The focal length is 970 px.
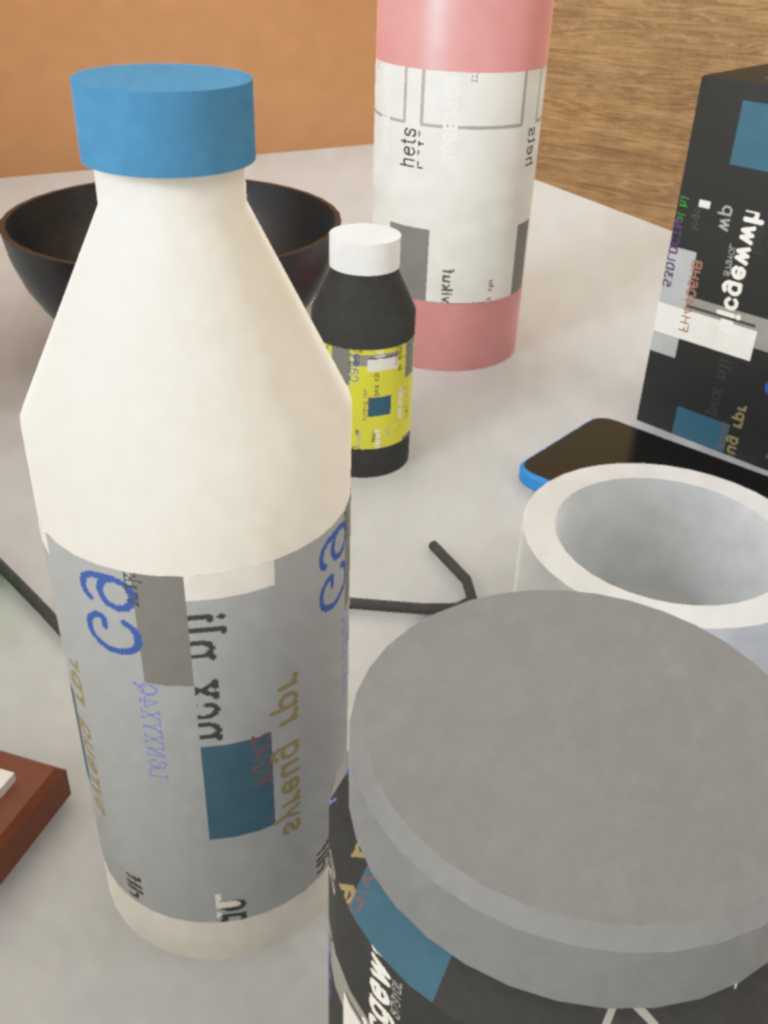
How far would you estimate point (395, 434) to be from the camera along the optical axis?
43.7cm

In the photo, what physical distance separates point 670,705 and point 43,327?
0.53 meters

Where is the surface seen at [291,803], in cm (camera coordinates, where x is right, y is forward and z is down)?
(-2.1, 22.1, 6.7)

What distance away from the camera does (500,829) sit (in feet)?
0.39

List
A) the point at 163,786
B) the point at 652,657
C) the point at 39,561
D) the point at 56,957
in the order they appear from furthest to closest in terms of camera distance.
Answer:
the point at 39,561
the point at 56,957
the point at 163,786
the point at 652,657

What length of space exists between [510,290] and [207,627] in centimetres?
39.4

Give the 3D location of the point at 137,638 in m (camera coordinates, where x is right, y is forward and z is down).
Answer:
(-0.048, 0.186, 0.024)

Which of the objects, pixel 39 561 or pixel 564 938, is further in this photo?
pixel 39 561

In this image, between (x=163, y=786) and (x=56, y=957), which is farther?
(x=56, y=957)

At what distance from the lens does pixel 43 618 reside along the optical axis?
0.35 meters

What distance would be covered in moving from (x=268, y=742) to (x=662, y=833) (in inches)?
4.15

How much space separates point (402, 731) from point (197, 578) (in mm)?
61

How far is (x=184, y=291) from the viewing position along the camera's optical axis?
16.4 centimetres

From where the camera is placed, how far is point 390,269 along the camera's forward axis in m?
0.40

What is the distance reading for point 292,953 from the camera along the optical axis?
243 millimetres

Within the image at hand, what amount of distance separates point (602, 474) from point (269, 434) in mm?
209

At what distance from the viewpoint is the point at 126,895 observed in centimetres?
24.0

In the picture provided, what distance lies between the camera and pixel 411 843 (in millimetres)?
118

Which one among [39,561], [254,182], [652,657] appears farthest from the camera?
[254,182]

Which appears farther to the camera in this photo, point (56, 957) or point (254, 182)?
point (254, 182)

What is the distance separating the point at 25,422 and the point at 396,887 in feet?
0.36

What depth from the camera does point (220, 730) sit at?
20.0 centimetres

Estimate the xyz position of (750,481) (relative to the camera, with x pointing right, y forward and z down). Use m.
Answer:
(0.165, 0.434, -0.014)
